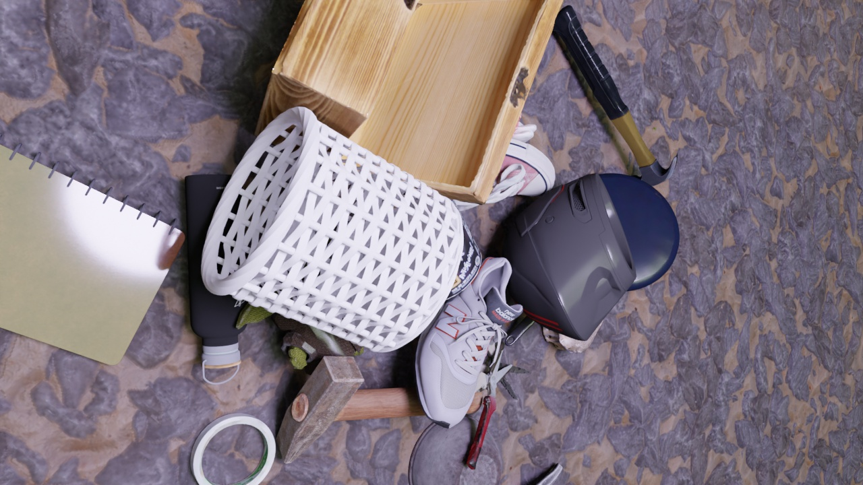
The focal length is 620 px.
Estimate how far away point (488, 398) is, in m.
0.851
